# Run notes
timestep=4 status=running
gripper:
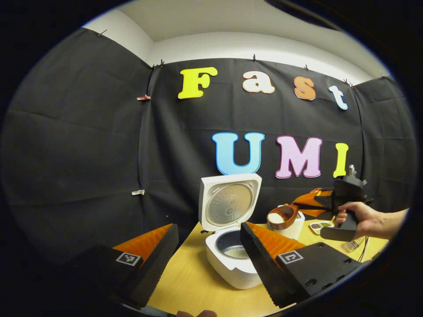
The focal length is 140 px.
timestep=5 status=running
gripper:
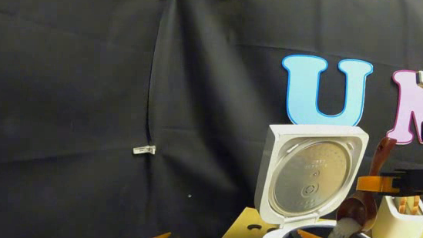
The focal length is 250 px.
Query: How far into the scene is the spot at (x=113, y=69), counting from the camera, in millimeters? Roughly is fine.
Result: 750 mm
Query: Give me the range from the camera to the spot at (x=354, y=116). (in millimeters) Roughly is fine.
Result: 738 mm
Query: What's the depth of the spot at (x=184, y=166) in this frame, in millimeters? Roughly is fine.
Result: 939 mm
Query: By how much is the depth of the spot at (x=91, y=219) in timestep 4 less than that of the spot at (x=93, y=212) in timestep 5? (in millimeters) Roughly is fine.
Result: 248 mm
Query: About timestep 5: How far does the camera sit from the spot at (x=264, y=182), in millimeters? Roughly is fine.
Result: 425 mm
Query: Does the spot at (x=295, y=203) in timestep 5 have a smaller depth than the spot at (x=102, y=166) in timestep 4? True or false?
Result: true
